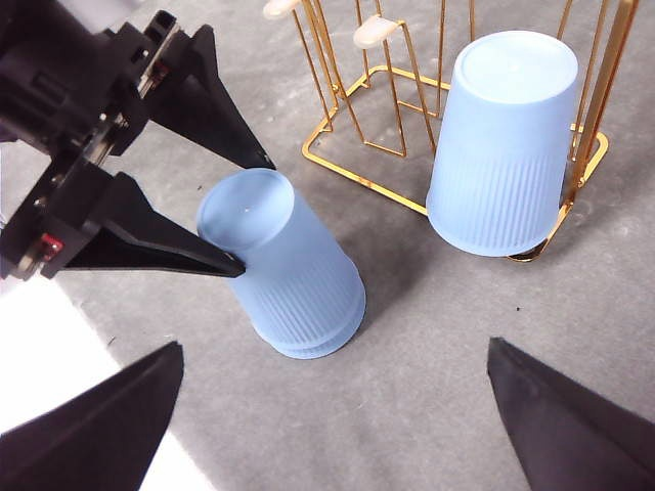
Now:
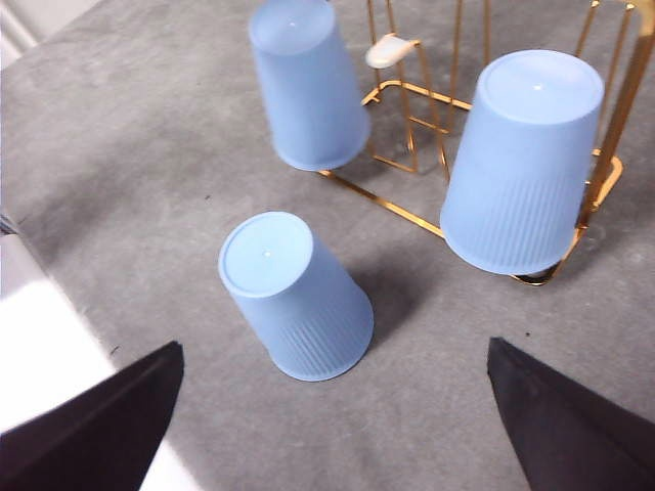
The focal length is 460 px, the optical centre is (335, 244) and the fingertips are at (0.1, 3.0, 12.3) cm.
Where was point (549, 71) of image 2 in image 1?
[526, 51]
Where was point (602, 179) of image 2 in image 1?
[586, 155]
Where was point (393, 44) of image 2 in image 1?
[378, 24]
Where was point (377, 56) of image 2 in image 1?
[362, 37]
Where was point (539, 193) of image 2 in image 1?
[520, 173]
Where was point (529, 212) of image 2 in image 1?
[511, 192]
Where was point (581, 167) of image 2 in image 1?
[560, 145]
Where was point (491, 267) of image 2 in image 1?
[478, 249]
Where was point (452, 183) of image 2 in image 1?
[436, 166]
